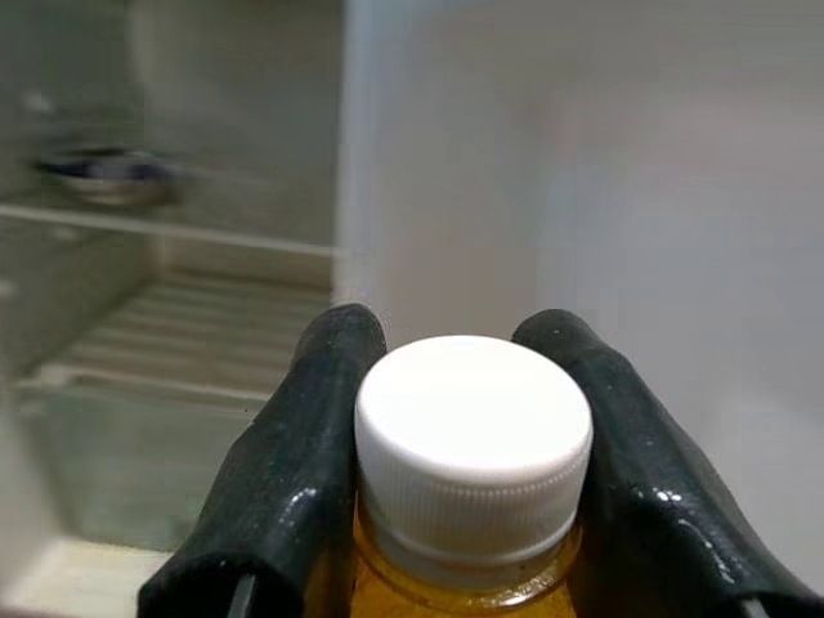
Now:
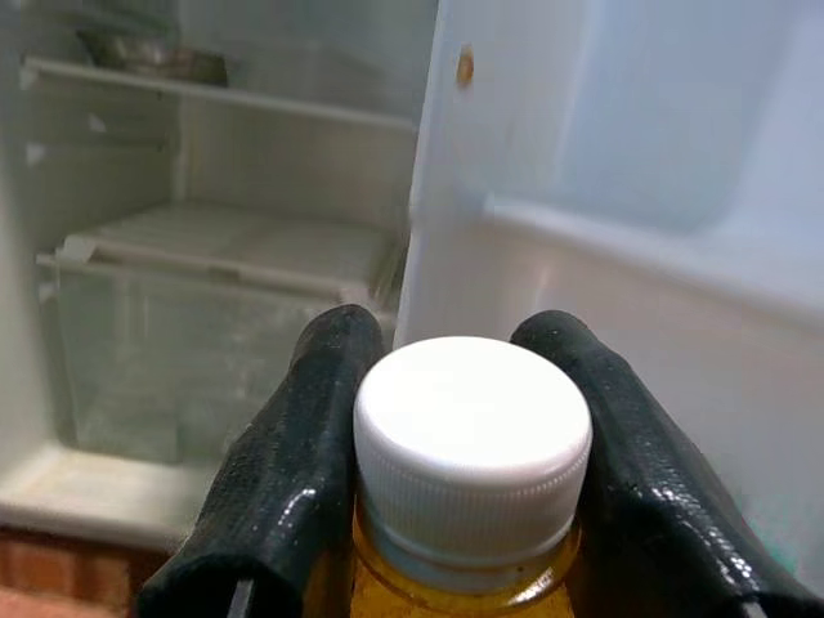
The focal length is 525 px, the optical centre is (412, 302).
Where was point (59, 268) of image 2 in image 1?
[43, 391]
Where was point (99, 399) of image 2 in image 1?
[97, 495]
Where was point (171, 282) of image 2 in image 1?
[148, 401]
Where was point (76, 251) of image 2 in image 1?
[58, 378]
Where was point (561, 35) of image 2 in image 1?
hidden
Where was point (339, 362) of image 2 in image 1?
on the gripper
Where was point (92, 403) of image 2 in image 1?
[90, 498]
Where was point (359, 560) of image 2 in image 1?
on the gripper
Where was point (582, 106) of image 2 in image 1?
hidden
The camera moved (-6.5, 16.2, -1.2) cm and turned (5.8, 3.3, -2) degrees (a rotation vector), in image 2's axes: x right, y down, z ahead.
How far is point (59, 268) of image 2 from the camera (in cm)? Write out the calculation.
In image 1: (43, 391)
Lens distortion: small
Corrected for the turn = (43, 391) rotated by (-5.8, -3.3, 2) degrees = (-17, 438)
Disparity in y = 438 - 268 = 170 px
Pixels from centre = 438 - 302 = 136 px
Depth = (focal length · move down - pixels from centre · move ahead) / disparity = (525 · 16.2 - 136 · (-1.2)) / 170 = (8505 - (-163.2)) / 170 = 8668.2 / 170 = 51.0 cm
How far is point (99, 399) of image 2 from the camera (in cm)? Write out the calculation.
In image 1: (97, 495)
Lens distortion: small
Corrected for the turn = (97, 495) rotated by (-5.8, -3.3, 2) degrees = (31, 554)
Disparity in y = 554 - 399 = 155 px
Pixels from centre = 554 - 302 = 252 px
Depth = (focal length · move down - pixels from centre · move ahead) / disparity = (525 · 16.2 - 252 · (-1.2)) / 155 = (8505 - (-302.4)) / 155 = 8807.4 / 155 = 56.8 cm
